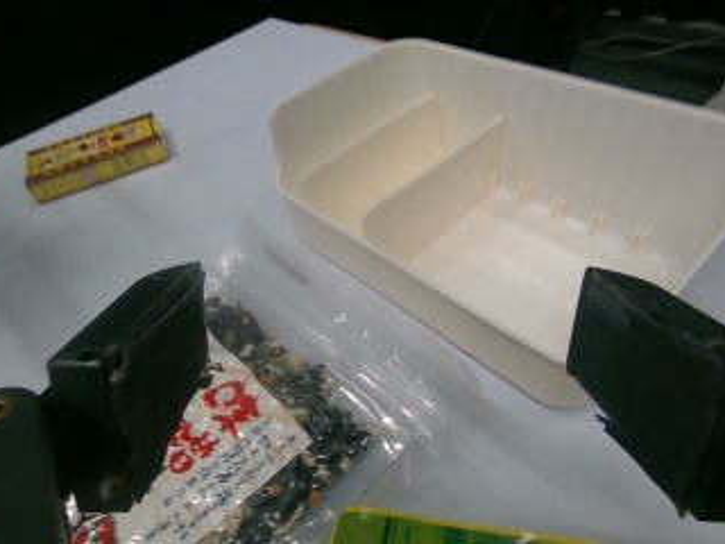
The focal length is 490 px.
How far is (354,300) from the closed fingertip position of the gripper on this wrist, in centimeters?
19.3

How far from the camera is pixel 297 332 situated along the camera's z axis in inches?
11.49

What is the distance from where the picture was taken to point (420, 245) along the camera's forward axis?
318 millimetres

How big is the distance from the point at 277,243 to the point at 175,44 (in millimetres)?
1074

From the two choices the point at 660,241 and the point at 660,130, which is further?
the point at 660,241

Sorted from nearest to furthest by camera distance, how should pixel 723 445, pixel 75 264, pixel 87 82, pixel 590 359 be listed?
pixel 723 445, pixel 590 359, pixel 75 264, pixel 87 82

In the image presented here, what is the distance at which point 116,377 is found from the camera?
0.061 m

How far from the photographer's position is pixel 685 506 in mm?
72

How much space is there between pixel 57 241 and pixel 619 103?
0.400 m

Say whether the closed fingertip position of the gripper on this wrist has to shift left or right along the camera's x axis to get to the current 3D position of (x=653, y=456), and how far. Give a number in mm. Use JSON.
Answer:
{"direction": "right", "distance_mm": 41}

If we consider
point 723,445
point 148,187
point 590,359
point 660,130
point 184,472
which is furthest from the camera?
point 148,187

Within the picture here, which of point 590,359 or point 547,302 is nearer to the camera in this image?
point 590,359

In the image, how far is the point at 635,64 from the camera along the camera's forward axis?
170.3cm

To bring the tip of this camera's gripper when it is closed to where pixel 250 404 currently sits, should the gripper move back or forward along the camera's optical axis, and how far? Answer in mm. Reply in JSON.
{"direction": "forward", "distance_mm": 125}

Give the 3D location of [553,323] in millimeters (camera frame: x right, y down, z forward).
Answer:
(105, 28, 277)

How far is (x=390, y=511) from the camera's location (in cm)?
21.8

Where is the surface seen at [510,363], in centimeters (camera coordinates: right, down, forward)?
(6.9, 4.3, 23.5)

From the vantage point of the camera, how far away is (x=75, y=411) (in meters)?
0.061

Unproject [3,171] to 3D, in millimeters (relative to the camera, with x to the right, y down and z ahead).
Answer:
(-353, -99, 463)

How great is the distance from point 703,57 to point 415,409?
196.7cm

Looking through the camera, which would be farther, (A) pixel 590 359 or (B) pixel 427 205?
(B) pixel 427 205

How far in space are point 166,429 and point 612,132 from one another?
283 mm

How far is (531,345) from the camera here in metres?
0.212

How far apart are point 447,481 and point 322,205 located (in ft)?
0.574

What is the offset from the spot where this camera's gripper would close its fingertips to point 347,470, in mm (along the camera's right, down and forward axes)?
(-10, 82, 107)

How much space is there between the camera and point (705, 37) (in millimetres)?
1766

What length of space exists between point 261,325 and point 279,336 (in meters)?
0.014
